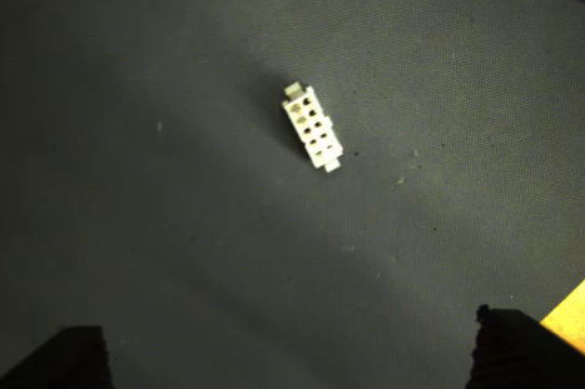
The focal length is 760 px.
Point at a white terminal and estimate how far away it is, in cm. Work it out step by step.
Position in the image: (315, 128)
Edges: (292, 84), (336, 168)
Size in pixels = √((336 − 292)² + (168 − 84)²) = 95 px
True size ≈ 2.9 cm
Depth = focal length × true size ÷ size in pixels = 760 × 2.9 ÷ 95 = 23.2 cm
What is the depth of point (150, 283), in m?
0.255
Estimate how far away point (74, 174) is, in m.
0.241
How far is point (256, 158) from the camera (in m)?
0.239
